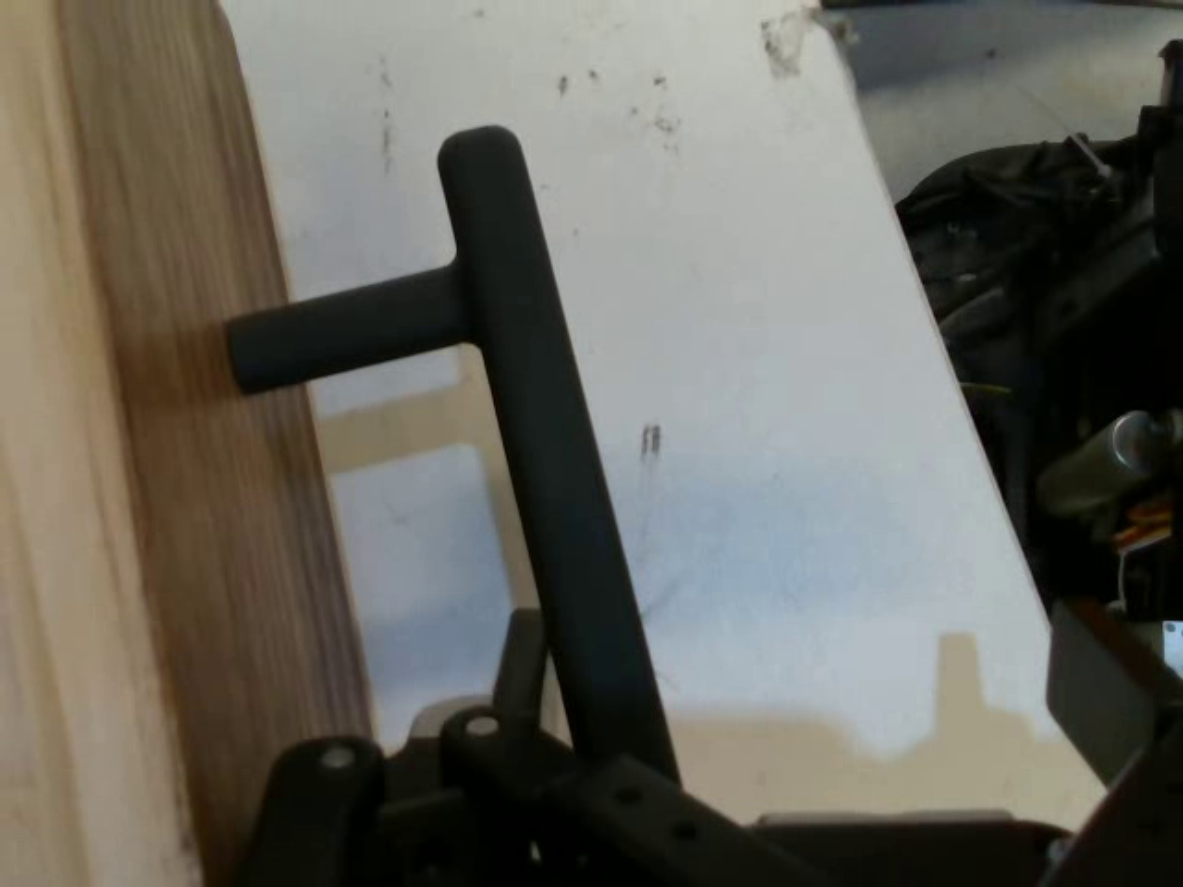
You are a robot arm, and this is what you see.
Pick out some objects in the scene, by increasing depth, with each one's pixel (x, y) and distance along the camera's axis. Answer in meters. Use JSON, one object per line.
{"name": "black bar handle", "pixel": [500, 294], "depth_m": 0.172}
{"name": "metallic cylinder", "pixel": [1128, 451], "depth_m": 0.561}

